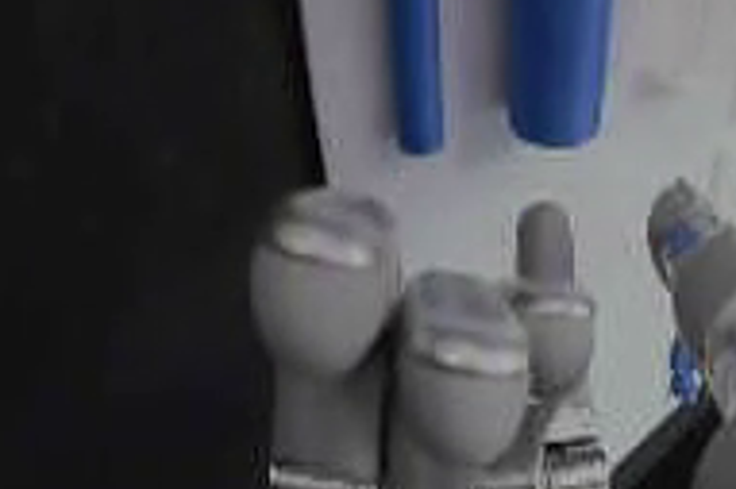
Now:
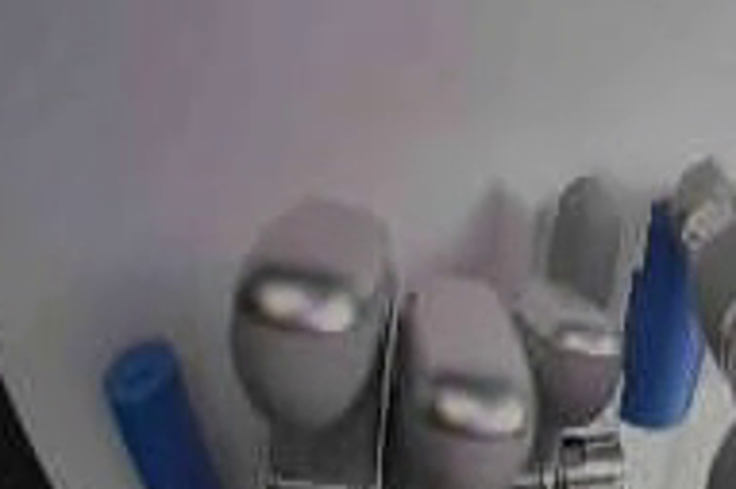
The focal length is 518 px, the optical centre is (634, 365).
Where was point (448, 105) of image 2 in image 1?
out of view
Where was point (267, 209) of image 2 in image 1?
out of view
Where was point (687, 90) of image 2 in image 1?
out of view
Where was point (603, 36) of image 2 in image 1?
out of view
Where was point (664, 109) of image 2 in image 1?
out of view
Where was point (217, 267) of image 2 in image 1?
out of view
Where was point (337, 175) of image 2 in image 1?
out of view
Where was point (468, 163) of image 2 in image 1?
out of view
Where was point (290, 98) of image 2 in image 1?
out of view
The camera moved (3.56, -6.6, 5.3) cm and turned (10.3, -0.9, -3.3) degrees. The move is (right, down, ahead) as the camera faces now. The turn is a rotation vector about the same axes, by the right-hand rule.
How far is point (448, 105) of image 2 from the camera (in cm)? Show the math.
Same point in image 1: out of view, so can't triangulate
Depth by eye ≈ 10.0 cm
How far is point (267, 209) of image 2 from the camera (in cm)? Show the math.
Same point in image 1: out of view, so can't triangulate
Depth by eye ≈ 8.2 cm
